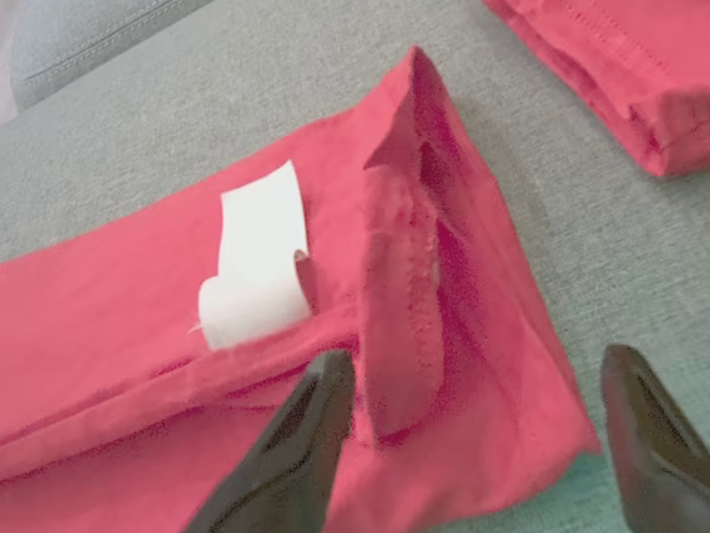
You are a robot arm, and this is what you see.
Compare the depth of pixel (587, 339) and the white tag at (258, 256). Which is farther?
That's the white tag at (258, 256).
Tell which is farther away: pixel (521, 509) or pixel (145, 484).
Pixel (145, 484) is further away.
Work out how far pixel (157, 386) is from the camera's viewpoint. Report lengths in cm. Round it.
I'd estimate 16 centimeters.
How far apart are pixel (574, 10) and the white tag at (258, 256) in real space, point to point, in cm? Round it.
Somewhere around 12 centimeters.
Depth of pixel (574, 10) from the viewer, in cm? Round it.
That's 18 centimeters.
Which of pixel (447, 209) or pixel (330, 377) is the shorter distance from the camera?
The nearer one is pixel (330, 377).
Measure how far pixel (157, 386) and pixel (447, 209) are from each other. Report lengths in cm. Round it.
I get 9 centimeters.
